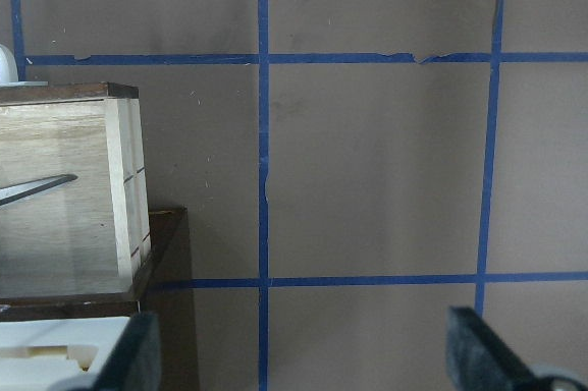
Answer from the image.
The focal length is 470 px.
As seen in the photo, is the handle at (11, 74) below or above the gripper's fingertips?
The handle at (11, 74) appears above the gripper's fingertips in the photo.
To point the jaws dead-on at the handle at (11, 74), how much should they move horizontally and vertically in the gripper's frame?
The gripper should go 22.4 centimetres left and 9.4 centimetres up.
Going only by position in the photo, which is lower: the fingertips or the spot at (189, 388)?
In the photo, the spot at (189, 388) appears lower than the fingertips.
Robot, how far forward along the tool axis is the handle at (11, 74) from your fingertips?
Around 24.1 centimetres to go.
